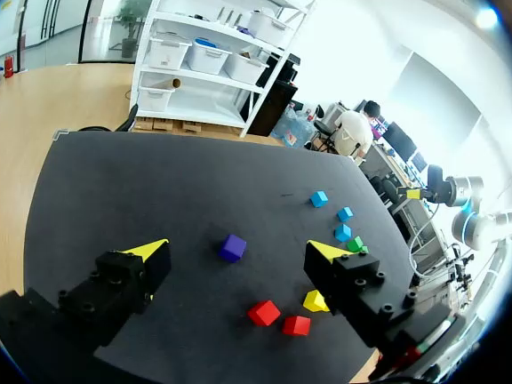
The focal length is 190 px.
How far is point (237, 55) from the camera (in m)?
1.271
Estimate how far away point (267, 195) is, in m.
0.416
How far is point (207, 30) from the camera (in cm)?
138.6
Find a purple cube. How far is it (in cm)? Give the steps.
Position in the image: (230, 247)
Opposite edges: (221, 244), (243, 253)
Size in pixels = sqrt((243 - 221)^2 + (253 - 244)^2) = 24 px
Real size ≈ 3.5 cm
Depth = focal length * real size / size in pixels = 190 * 3.5 / 24 = 27.7 cm
